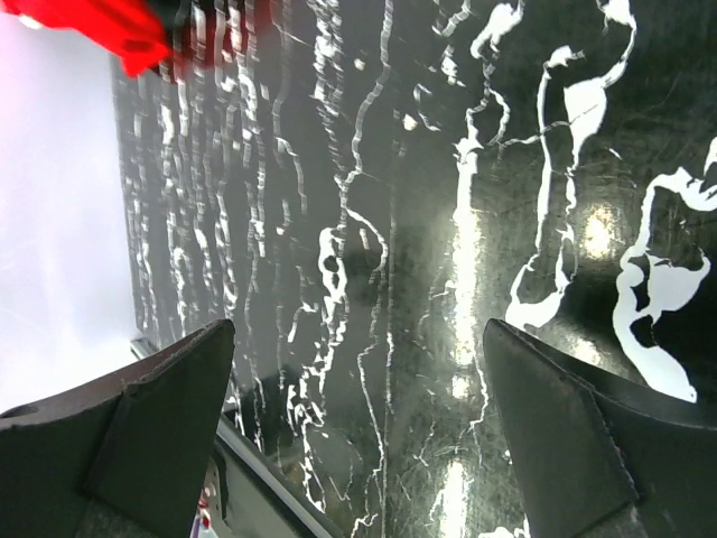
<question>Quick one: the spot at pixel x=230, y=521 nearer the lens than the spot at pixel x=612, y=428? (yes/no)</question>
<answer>no</answer>
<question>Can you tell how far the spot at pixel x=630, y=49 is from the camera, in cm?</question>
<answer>13.0 centimetres</answer>
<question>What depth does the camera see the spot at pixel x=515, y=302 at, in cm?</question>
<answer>17.0 centimetres</answer>
